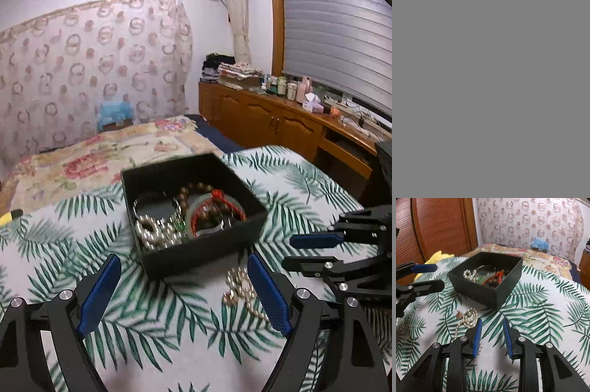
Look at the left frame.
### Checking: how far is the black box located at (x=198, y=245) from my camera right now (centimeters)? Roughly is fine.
16 centimeters

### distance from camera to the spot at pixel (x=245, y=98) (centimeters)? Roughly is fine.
148 centimeters

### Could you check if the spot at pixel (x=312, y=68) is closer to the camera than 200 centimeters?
yes

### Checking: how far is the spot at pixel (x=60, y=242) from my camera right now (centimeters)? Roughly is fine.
20 centimeters

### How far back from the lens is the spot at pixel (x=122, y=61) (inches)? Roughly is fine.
58 inches

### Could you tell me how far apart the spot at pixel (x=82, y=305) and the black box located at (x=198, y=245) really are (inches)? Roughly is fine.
4 inches

